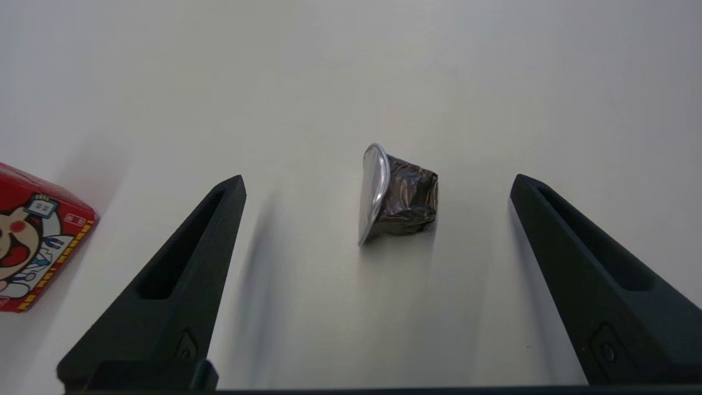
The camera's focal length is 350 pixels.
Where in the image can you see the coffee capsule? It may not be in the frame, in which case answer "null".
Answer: (397, 197)
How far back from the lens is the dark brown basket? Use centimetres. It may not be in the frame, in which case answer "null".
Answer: null
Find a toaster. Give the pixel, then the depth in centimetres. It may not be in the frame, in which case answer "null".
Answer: null
